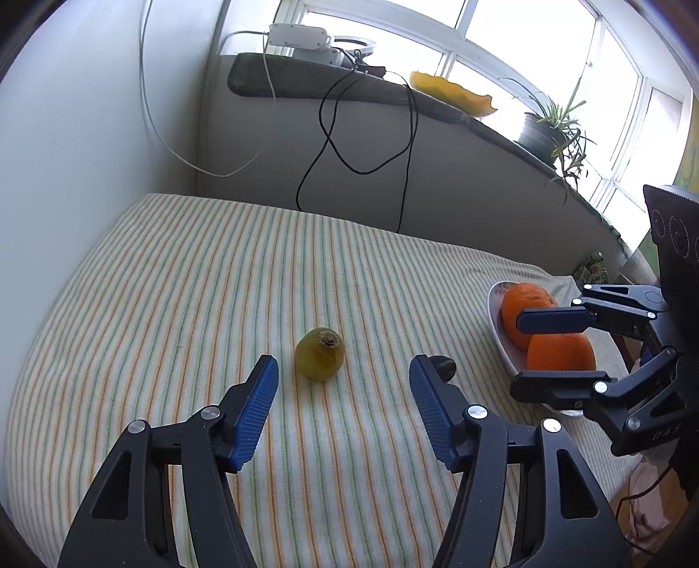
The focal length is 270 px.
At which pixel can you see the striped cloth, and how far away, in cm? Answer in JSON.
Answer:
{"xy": [219, 284], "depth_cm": 19.7}

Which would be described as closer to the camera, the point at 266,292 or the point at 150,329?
the point at 150,329

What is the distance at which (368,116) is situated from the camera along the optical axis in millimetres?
385

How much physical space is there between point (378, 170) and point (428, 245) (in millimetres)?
211

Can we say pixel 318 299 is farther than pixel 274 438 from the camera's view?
Yes

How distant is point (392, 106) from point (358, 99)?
0.196 ft

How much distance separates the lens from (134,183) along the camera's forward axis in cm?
22.9

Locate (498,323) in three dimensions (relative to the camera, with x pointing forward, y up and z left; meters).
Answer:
(0.234, -0.032, -0.153)

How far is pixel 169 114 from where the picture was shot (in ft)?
0.818

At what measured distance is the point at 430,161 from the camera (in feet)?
1.489

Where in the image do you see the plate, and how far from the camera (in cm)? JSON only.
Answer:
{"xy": [496, 306], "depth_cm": 24.3}

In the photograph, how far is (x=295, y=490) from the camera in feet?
0.364

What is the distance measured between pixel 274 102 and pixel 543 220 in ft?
2.282

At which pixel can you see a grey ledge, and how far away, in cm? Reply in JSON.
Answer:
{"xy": [306, 83], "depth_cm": 33.6}

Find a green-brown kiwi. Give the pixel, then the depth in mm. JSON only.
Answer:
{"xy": [319, 354], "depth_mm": 157}

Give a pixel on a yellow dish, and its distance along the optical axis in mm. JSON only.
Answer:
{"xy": [455, 94], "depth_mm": 385}

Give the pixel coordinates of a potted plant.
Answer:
(551,127)

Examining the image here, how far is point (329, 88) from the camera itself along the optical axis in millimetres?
343

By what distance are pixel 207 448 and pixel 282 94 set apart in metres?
0.466

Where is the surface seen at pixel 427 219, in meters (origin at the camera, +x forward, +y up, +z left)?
(0.548, 0.153, -0.180)

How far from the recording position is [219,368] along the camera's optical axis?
150 mm

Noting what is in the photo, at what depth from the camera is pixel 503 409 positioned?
7.07 inches

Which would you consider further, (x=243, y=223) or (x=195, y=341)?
(x=243, y=223)
